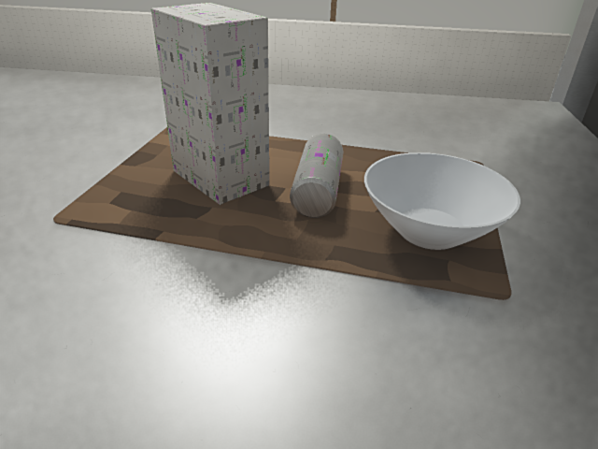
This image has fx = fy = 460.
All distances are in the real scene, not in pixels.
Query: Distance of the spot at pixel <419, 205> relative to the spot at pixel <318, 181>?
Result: about 13.2 centimeters
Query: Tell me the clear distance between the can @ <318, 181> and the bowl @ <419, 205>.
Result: about 3.7 centimeters
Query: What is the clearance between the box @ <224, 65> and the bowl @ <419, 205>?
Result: about 13.0 centimeters
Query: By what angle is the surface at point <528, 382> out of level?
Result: about 0 degrees
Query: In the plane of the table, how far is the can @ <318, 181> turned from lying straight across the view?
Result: about 82 degrees
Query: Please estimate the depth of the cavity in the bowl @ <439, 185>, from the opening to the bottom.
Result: about 5.3 centimeters
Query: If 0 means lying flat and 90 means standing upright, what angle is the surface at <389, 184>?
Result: about 52 degrees
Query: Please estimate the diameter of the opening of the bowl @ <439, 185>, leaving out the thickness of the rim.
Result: about 15.5 centimeters
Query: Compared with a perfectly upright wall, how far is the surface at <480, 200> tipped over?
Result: about 38 degrees
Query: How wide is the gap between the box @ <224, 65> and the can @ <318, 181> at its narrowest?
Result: about 3.7 centimeters
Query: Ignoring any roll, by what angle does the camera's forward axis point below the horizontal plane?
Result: about 34 degrees
